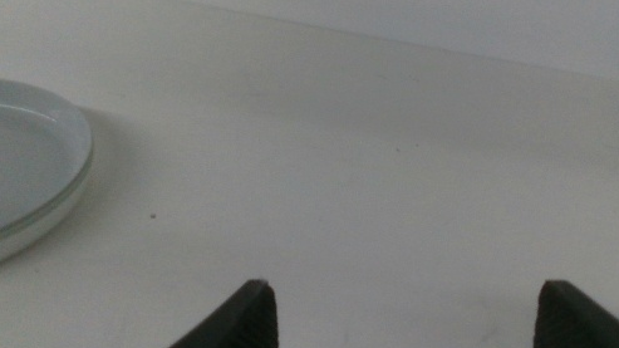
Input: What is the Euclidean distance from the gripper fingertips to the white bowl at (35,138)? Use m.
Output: 0.358 meters
